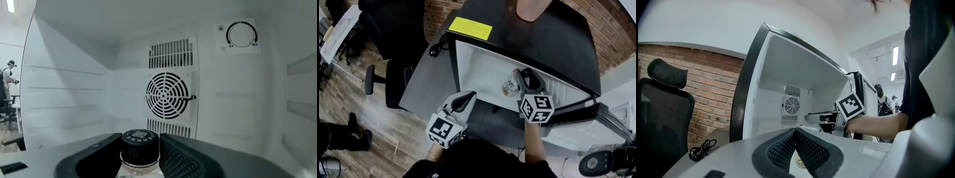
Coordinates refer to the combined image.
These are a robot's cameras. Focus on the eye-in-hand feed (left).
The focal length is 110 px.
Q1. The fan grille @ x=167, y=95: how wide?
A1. 8.4 centimeters

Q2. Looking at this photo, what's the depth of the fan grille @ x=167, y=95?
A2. 19.4 centimeters

